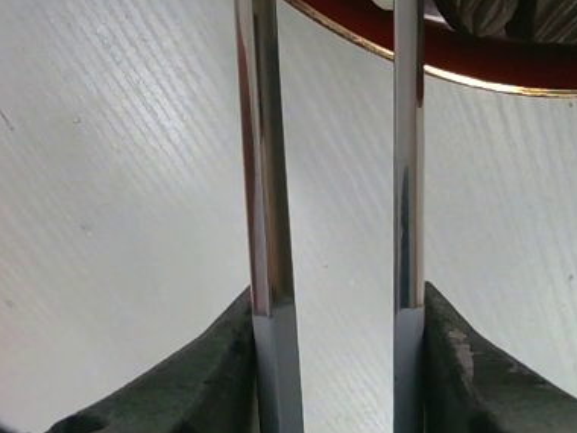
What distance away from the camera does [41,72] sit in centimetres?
20.9

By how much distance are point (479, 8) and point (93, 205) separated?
14.2 cm

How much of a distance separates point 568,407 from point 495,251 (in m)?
0.18

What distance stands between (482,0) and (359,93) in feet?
0.16

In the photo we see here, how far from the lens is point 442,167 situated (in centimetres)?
23.0

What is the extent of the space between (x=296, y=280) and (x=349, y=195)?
40 mm

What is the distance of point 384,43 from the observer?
0.18 m

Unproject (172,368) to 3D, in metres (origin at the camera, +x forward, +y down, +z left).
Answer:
(0.095, 0.022, 0.016)

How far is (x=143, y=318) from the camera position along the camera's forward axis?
254mm

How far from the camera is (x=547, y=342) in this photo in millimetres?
272

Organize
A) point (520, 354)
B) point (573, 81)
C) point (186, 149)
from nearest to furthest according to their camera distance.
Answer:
1. point (573, 81)
2. point (186, 149)
3. point (520, 354)

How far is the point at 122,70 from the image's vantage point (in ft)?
0.69

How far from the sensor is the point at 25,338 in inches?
10.04

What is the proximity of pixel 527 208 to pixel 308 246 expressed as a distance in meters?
0.08

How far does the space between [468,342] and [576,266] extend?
7.00 inches

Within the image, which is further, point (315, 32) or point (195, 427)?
point (315, 32)

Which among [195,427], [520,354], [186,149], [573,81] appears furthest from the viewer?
[520,354]

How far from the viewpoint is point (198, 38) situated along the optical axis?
206 millimetres

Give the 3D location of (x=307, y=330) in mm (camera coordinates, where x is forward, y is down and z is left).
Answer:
(261, 45, -8)

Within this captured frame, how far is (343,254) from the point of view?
245 mm

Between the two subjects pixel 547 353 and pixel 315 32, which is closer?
pixel 315 32

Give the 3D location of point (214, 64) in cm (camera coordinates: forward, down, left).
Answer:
(21.0, -4.8, 2.3)

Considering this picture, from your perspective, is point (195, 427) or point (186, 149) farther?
point (186, 149)
